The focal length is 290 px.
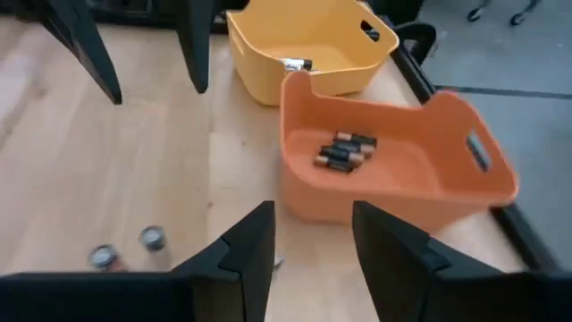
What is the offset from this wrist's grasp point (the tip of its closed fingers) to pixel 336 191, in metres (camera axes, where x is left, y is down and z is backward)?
(-0.025, 0.003, -0.104)

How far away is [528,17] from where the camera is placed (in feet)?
10.797

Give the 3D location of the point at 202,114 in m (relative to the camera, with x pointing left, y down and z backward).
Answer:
(0.099, -0.056, -0.335)

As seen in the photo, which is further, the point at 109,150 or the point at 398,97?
the point at 398,97

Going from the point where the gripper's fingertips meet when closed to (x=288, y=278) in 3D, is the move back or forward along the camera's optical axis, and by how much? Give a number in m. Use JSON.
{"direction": "forward", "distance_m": 0.126}

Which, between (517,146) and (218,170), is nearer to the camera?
(218,170)

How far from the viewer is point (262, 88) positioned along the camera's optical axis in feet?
1.097

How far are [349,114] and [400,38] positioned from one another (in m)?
0.263

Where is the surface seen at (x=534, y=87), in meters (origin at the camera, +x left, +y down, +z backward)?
(-1.980, -0.609, -2.323)

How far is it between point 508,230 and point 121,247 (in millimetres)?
364

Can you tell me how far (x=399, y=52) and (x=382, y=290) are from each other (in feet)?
1.556

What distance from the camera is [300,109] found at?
12.25 inches

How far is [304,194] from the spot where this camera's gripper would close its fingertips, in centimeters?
12.3

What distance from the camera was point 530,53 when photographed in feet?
8.941

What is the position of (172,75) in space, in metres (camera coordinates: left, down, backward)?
(0.146, -0.111, -0.368)

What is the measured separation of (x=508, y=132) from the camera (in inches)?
74.20

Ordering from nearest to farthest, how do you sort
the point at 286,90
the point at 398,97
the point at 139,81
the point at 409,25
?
1. the point at 286,90
2. the point at 139,81
3. the point at 398,97
4. the point at 409,25

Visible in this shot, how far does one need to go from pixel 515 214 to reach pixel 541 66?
3.196 meters

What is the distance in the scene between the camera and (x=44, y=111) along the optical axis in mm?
299

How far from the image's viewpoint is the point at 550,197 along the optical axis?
1573 millimetres

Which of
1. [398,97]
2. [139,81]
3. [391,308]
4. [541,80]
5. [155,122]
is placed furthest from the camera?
[541,80]

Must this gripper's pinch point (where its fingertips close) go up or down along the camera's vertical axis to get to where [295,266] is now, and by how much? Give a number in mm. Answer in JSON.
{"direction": "down", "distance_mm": 68}

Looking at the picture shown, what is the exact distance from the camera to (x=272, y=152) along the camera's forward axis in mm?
315

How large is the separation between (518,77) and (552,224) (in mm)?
1499

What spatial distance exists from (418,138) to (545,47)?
3640mm

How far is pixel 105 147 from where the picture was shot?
0.932ft

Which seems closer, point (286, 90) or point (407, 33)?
point (286, 90)
